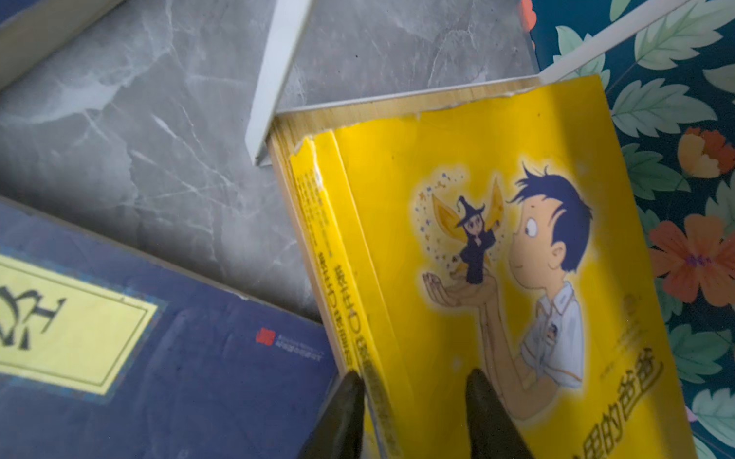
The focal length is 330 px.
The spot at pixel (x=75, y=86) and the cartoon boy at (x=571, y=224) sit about 8 inches from each other.
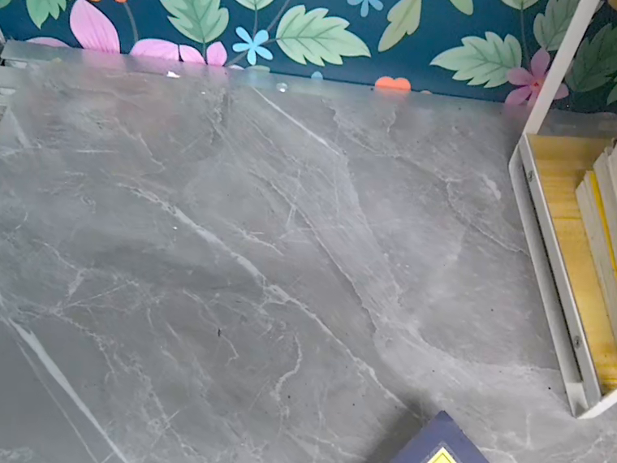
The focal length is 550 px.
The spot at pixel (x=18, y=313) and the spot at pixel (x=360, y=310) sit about 8 inches from each other.
